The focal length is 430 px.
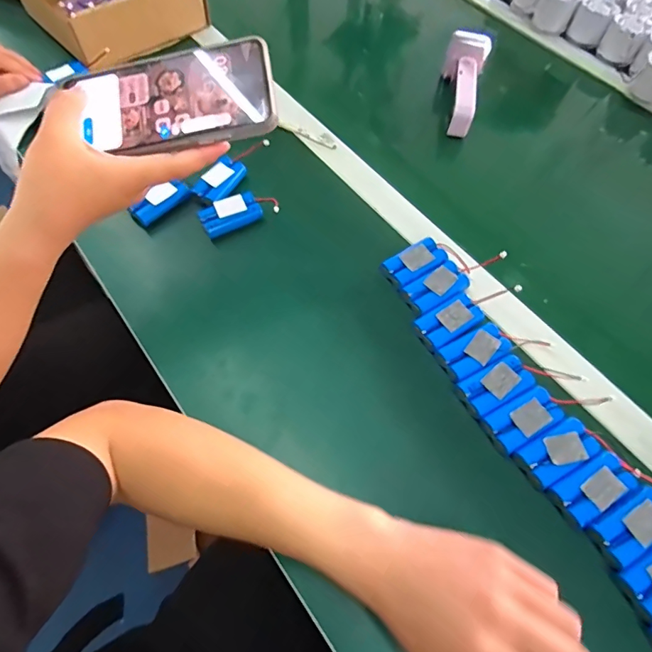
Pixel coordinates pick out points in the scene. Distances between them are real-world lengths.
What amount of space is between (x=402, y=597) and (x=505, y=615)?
63 mm

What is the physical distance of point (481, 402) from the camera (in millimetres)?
387

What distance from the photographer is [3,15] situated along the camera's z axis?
72.7cm

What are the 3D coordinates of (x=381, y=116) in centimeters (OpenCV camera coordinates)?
(17.8, -66.8, 138.1)

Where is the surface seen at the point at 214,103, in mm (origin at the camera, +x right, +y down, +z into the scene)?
(-83, -166, 322)

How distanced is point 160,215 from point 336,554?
396 millimetres

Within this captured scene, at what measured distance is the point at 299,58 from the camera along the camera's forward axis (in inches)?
49.56

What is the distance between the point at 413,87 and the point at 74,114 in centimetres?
122.8

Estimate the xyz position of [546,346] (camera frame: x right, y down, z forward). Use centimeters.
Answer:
(21.6, 2.1, 42.4)

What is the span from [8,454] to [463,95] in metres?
0.601

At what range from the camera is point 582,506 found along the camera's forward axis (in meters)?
0.349

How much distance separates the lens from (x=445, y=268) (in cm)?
45.2

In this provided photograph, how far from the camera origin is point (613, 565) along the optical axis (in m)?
0.335

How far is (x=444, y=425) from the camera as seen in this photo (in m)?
0.418

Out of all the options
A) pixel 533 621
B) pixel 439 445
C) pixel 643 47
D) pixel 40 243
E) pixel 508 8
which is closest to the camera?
pixel 533 621

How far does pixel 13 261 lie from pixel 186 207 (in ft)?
0.703

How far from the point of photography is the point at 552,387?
16.18 inches

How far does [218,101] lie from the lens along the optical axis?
0.321 metres

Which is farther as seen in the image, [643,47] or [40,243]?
[643,47]

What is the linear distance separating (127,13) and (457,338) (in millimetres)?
623

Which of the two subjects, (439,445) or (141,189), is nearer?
(141,189)

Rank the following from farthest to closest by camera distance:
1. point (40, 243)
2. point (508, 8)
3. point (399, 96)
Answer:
point (399, 96) → point (508, 8) → point (40, 243)

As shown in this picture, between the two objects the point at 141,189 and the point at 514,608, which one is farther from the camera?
the point at 141,189
